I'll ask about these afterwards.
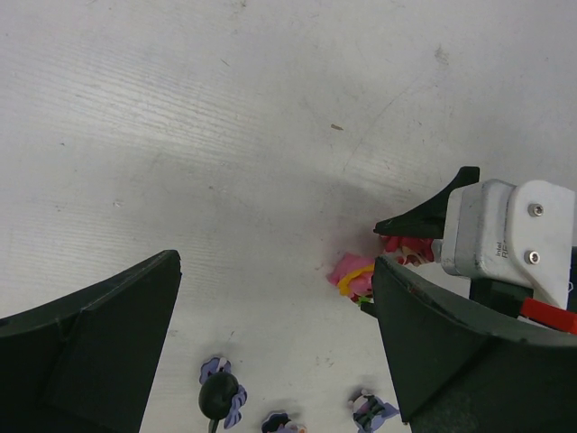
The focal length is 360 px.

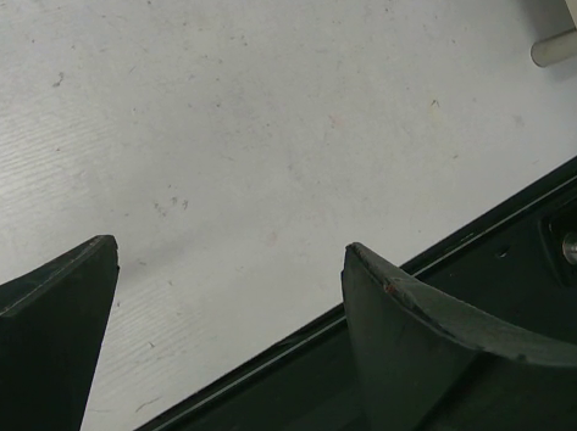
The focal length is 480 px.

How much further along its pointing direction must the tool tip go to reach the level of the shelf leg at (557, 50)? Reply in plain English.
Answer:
Along where the gripper points, the separation between its tips and the shelf leg at (557, 50) is 29.4 centimeters.
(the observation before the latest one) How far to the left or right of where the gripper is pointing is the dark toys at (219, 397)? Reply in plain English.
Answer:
With respect to the gripper tips, the lateral displacement of the dark toys at (219, 397) is 4.7 centimeters to the left.
